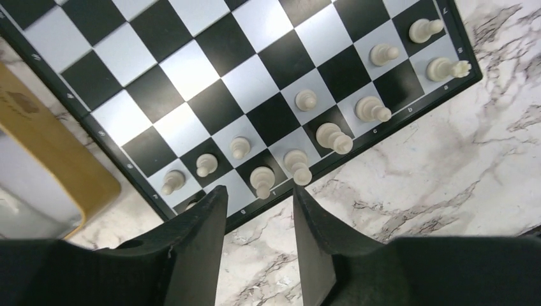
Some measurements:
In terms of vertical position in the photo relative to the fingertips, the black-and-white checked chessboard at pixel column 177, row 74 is further up.
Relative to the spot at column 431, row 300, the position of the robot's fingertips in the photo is higher.
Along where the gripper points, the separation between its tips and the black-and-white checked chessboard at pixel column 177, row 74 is 9.3 cm.
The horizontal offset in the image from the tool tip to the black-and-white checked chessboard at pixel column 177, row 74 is 6.1 cm left.
